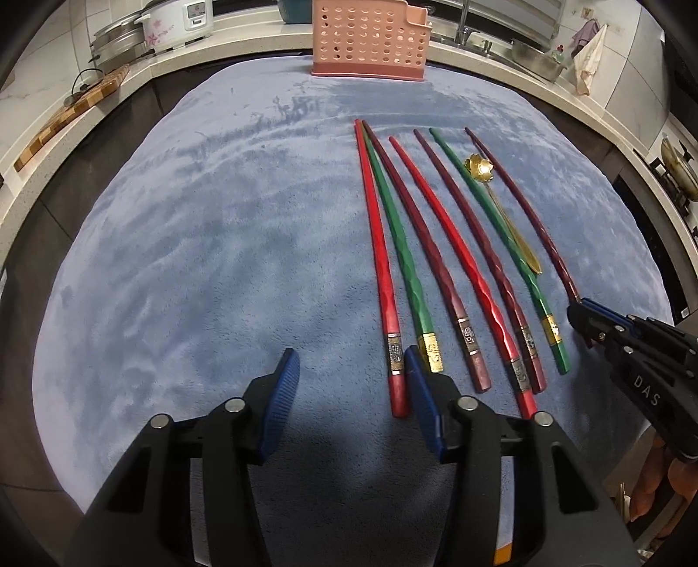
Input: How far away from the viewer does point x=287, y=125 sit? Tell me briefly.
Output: Roughly 8.6 inches.
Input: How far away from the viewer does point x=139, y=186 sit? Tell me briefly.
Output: Roughly 6.7 inches.
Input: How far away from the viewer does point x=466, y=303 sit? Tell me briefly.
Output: Roughly 5.5 inches.
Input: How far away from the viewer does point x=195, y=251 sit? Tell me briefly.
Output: Roughly 5.5 inches.
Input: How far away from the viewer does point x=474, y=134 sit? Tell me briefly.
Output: Roughly 9.3 inches.
